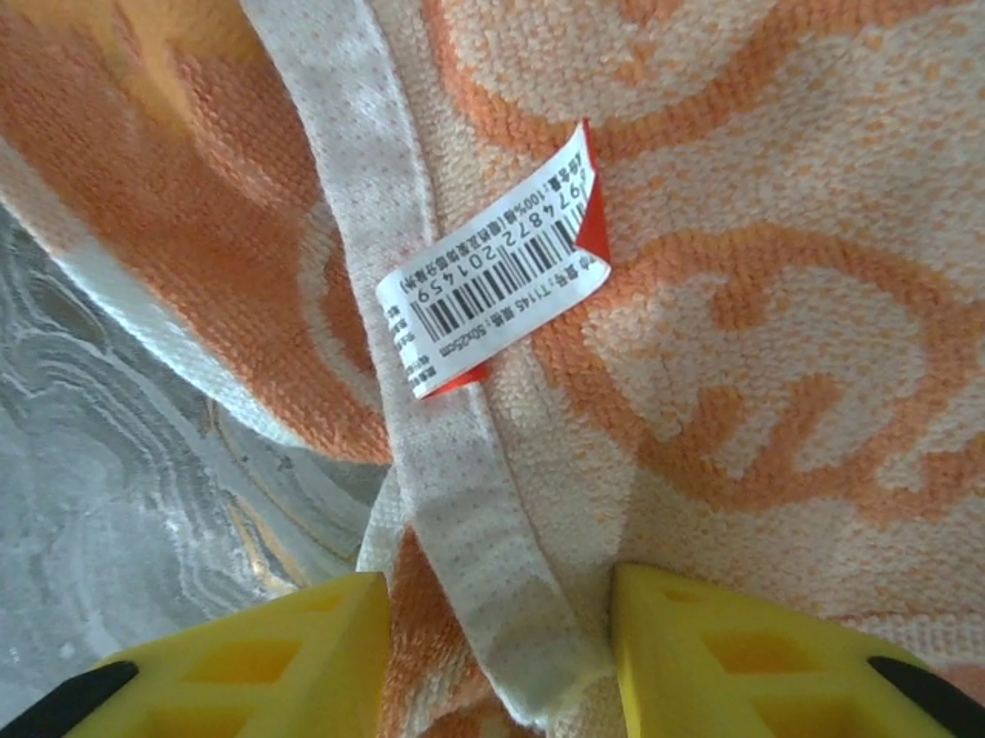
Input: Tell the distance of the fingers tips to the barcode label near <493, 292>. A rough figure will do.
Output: 5 centimeters
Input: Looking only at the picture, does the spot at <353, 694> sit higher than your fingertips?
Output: no
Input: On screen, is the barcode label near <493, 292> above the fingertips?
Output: yes
